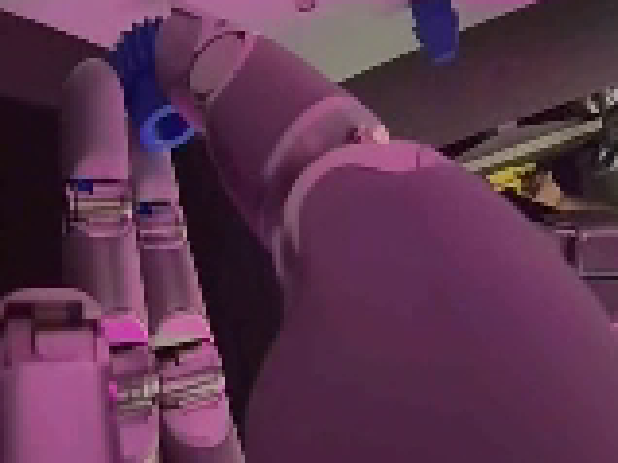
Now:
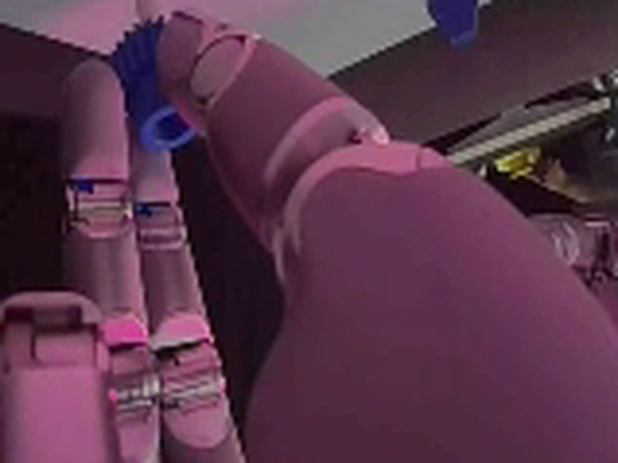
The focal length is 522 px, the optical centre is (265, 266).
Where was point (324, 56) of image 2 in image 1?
[322, 70]
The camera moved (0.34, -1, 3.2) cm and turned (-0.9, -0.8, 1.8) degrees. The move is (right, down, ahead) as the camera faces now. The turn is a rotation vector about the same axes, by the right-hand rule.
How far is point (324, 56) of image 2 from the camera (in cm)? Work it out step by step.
In image 1: (322, 70)
Lens distortion: too large to triangulate
Depth by eye ≈ 25.5 cm
